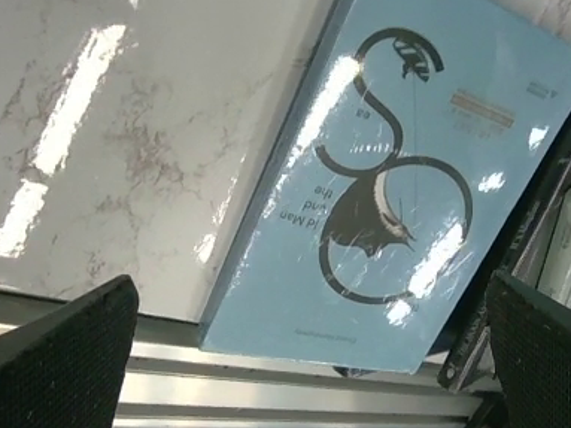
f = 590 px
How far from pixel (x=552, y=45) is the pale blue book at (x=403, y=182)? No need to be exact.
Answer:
around 4 inches
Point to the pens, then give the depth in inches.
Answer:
not in the image
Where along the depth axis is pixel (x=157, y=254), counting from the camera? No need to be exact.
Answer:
around 11 inches
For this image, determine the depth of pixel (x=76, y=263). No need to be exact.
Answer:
around 10 inches
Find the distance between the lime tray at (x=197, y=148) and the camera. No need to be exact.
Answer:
not visible
